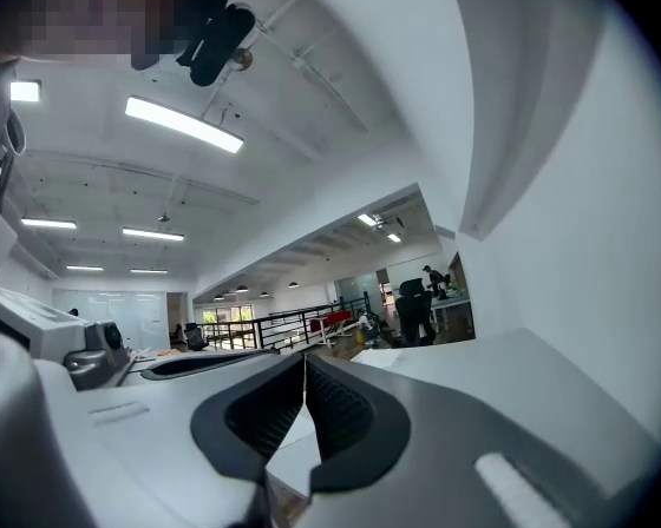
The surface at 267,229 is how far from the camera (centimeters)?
314.4

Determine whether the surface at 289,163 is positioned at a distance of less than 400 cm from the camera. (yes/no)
yes

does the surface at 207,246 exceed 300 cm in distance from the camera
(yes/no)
yes

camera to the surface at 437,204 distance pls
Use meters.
1.624

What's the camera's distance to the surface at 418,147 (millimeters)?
1687

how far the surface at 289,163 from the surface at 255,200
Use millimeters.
1156

